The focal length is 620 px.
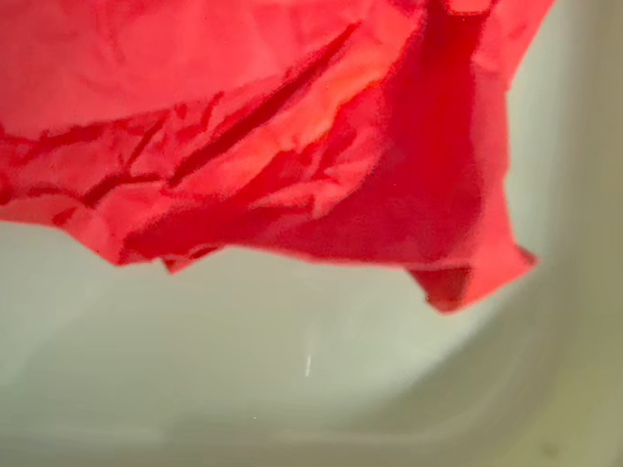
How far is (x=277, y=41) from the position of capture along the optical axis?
0.086 m

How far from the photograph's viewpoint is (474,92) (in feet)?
0.304

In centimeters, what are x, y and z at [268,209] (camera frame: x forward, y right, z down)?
(9.0, -0.7, -0.3)

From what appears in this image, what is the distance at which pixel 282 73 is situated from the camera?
0.089m

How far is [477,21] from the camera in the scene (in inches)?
3.69

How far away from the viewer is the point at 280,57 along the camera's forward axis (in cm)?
8.7

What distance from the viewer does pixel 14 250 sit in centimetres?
9.6

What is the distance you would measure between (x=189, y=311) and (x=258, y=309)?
0.45 inches

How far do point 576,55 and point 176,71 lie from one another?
0.064 meters

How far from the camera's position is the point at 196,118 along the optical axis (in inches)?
3.43

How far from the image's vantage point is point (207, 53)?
84mm

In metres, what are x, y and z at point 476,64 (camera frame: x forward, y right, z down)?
(0.093, 0.023, -0.023)

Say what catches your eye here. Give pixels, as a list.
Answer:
- pale green dustpan [210,409]
